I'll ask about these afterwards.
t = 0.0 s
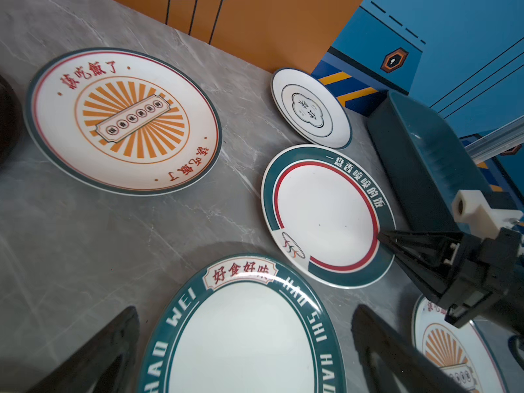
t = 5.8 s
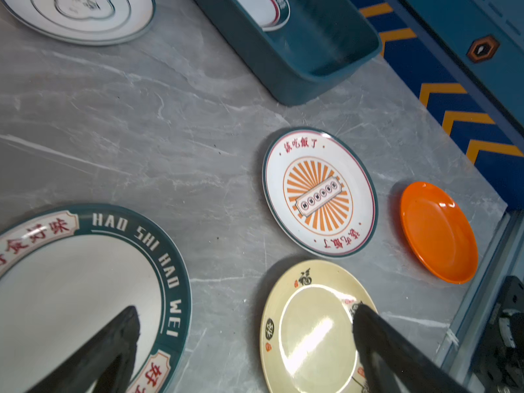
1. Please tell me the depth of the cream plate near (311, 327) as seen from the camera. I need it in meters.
0.255 metres.
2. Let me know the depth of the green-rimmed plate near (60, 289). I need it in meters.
0.180 metres.
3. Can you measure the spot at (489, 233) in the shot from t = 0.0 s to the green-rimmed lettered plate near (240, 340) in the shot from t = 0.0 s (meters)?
0.289 metres.
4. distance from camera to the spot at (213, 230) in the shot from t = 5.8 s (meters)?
0.251 metres.
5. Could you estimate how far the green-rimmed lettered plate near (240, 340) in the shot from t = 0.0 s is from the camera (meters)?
0.194 metres.
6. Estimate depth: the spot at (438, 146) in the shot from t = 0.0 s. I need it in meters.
0.574 metres.
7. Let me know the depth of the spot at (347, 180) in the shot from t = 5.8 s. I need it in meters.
0.350 metres.
